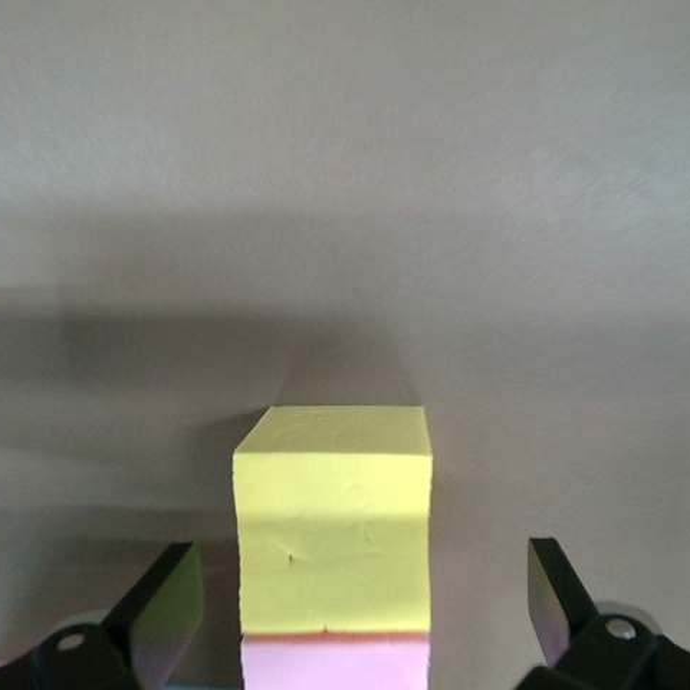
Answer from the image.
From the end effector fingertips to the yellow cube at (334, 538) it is 1.2 centimetres.
